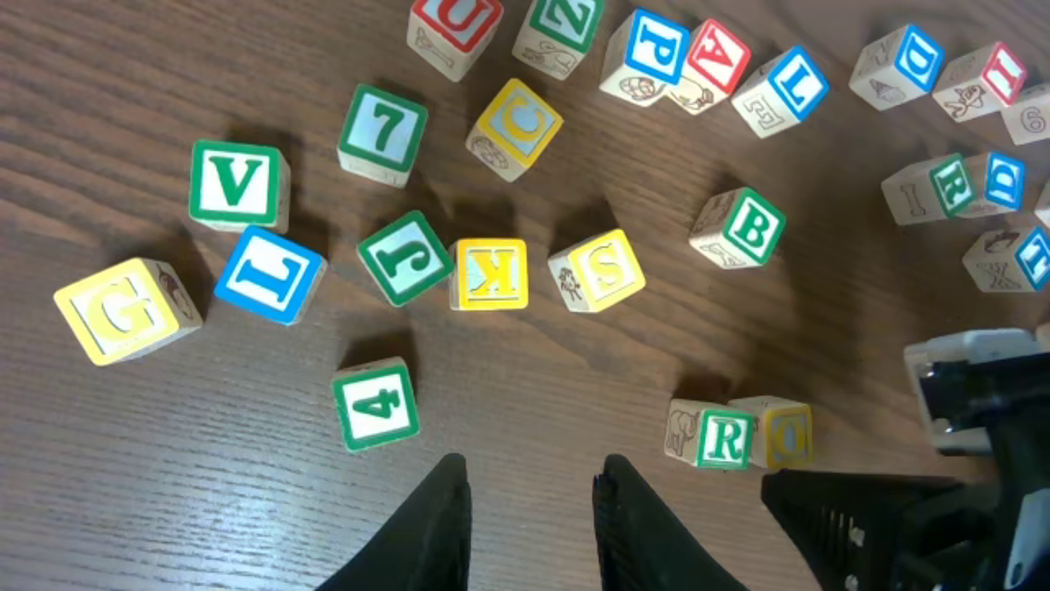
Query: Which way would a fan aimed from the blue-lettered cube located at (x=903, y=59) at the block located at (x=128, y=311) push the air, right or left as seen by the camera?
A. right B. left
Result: B
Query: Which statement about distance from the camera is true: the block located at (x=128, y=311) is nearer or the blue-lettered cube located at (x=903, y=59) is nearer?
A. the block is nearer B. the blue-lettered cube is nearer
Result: A
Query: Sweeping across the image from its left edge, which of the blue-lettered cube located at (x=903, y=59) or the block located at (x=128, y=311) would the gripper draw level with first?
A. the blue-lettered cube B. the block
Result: B
